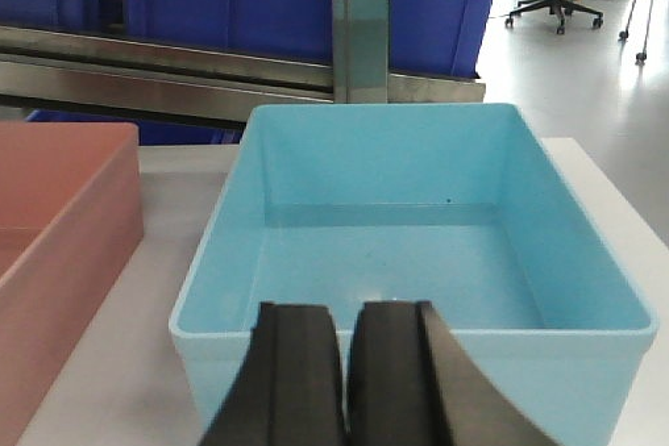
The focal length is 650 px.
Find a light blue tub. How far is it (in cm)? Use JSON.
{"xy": [352, 204], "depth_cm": 60.9}
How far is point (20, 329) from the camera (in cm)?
36.9
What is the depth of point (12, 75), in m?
0.753
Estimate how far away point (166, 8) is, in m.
0.762
